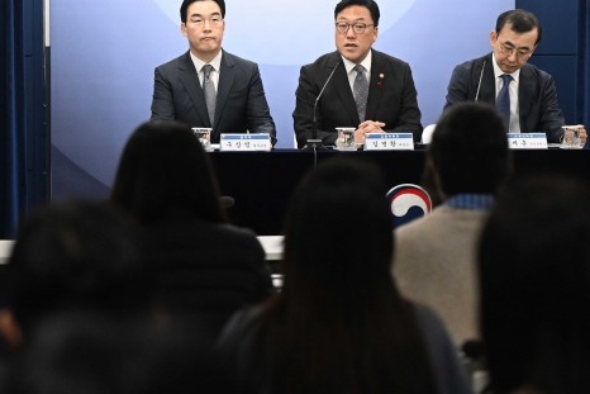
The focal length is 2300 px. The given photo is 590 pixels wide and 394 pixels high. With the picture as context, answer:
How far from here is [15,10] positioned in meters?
12.3

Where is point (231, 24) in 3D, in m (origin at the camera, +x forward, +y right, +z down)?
(12.42, -0.35, -0.93)

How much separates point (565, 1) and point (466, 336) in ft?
30.0

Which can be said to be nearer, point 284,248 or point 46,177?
point 284,248

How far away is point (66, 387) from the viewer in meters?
1.35

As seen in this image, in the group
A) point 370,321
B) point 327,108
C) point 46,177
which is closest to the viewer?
point 370,321

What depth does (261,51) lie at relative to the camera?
41.0 ft

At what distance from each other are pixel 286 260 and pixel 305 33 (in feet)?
29.9

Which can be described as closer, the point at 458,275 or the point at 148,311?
the point at 148,311

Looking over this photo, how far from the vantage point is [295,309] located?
3.31 meters

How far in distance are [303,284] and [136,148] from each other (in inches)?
51.1

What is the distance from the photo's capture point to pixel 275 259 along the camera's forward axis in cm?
720

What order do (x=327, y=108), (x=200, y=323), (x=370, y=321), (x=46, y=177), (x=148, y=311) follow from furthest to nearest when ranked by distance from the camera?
(x=46, y=177)
(x=327, y=108)
(x=200, y=323)
(x=370, y=321)
(x=148, y=311)

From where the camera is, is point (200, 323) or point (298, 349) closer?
point (298, 349)

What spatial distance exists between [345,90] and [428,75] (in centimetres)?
175

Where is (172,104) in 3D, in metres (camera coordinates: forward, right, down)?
(10.96, -0.58, -0.44)

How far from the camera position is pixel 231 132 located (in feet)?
36.2

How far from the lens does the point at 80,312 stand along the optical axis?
150 cm

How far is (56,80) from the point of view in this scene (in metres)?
12.2

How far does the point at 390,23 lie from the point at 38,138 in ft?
6.85

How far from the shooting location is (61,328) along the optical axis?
4.65 ft

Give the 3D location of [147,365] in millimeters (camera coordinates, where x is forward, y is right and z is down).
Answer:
(1410, -90, 103)

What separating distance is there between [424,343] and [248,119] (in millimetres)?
7740
